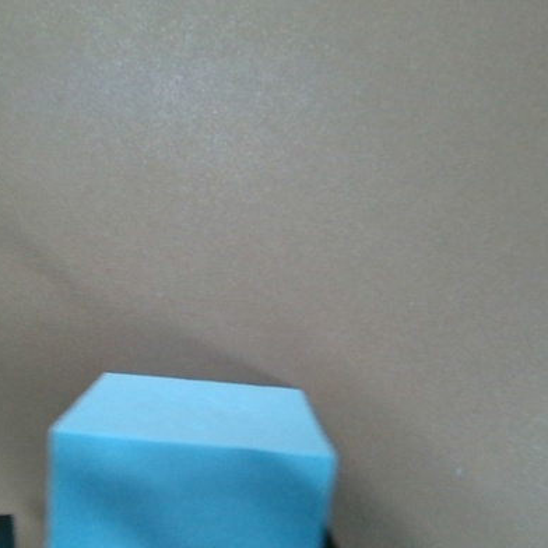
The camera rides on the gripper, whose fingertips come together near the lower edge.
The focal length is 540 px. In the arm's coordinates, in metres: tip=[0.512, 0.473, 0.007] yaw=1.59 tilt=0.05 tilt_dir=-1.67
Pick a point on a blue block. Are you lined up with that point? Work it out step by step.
Blue block: pixel (186, 537)
Spot straight below the gripper: (160, 534)
Gap right in the image ≈ 0.011 m
Gap up in the image ≈ 0.023 m
Image right, in the arm's axes = (cos(yaw), sin(yaw)) = (cos(1.59), sin(1.59)) = (-0.019, 1.000)
Image up, in the arm's axes = (-sin(yaw), cos(yaw)) = (-1.000, -0.019)
Move = gap right × image right + gap up × image up = 0.011 × (-0.019, 1.000) + 0.023 × (-1.000, -0.019) = (-0.023, 0.011) m
Goal = tip + move = (0.512, 0.473) + (-0.023, 0.011) = (0.489, 0.484) m
Distance to move = √((-0.023)² + 0.011²) = 0.025 m
Lined up (within 0.02 m)? 0.025 ≥ 0.02, so no
